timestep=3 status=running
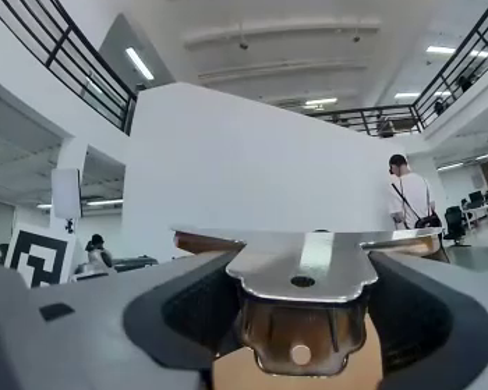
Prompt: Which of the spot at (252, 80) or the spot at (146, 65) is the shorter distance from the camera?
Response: the spot at (146, 65)

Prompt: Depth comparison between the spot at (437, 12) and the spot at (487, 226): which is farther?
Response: the spot at (487, 226)

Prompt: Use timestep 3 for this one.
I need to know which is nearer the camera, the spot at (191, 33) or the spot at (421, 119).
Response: the spot at (421, 119)

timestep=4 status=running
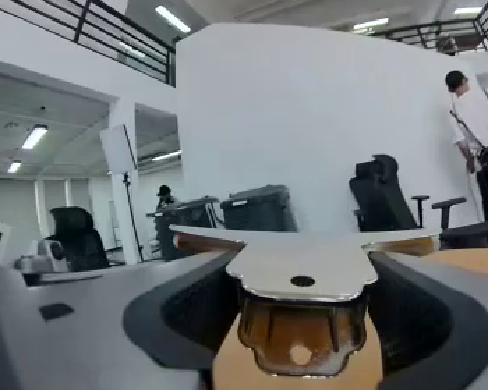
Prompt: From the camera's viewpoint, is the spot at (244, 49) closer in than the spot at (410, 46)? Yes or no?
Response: no

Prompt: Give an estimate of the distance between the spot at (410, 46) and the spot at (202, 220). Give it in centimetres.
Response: 308 cm

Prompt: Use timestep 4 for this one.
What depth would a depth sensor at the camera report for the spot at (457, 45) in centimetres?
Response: 207 cm

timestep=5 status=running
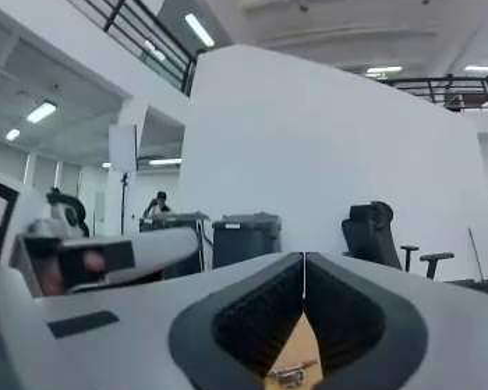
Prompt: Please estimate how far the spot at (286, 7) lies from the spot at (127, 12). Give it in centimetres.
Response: 391 cm

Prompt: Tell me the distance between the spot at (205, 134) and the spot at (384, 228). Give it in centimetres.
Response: 251 cm

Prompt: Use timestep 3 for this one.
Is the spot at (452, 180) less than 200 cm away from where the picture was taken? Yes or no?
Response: no

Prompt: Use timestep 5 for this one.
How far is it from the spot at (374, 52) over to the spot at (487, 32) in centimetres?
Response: 356 cm

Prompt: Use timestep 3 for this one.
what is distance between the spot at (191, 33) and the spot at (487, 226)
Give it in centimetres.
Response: 1054 cm

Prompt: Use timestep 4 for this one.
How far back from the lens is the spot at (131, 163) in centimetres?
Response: 177 cm

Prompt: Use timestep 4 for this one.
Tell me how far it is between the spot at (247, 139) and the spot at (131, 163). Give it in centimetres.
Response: 131 cm

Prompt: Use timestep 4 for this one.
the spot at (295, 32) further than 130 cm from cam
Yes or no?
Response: yes

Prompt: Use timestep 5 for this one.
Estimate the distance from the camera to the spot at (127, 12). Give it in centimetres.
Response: 214 cm

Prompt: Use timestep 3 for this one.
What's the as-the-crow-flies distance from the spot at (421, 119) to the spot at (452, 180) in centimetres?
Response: 341 cm

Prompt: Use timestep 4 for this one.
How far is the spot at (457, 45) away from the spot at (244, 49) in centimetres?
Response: 439 cm

